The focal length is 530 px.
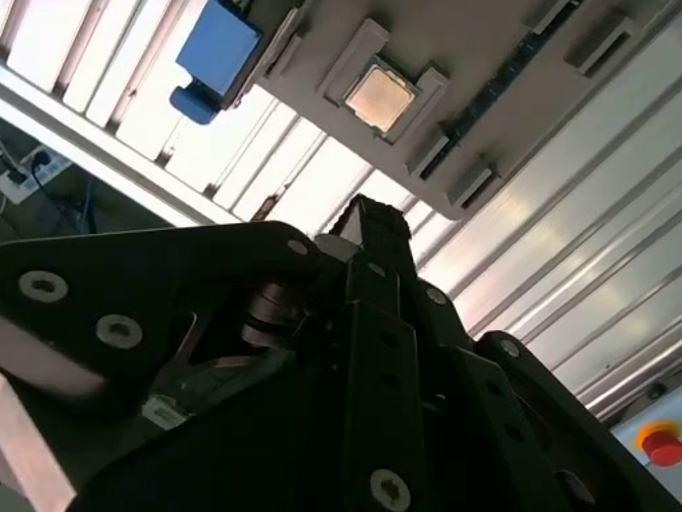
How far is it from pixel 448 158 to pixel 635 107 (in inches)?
4.90

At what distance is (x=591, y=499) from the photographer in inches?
3.88

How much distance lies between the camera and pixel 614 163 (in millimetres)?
365

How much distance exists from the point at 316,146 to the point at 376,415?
0.307m

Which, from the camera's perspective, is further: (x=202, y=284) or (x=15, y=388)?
(x=202, y=284)

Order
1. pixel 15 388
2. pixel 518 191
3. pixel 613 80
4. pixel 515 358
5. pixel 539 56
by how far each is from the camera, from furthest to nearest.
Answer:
pixel 518 191
pixel 613 80
pixel 539 56
pixel 515 358
pixel 15 388

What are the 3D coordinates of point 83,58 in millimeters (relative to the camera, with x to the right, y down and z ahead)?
(-169, -130, 345)

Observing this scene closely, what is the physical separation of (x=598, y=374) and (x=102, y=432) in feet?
1.559

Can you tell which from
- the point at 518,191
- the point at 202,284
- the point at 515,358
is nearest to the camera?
the point at 202,284

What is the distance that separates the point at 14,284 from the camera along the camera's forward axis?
0.242ft

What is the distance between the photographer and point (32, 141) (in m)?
1.246

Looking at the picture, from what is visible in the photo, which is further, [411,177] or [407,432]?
[411,177]

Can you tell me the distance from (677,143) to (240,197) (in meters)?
0.304

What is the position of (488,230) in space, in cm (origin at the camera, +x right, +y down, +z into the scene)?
(11.0, -1.9, 39.5)

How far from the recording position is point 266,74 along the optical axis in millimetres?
301

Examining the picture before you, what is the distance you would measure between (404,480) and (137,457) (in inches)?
1.34

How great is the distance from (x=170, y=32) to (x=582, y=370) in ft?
1.372

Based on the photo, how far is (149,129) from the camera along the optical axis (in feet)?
1.203

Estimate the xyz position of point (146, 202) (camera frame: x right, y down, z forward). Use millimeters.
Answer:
(-145, -40, 393)

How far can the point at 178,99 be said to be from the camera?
191mm

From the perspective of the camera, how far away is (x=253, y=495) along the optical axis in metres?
0.066

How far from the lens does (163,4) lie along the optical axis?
326 mm

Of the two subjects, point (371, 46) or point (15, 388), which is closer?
point (15, 388)
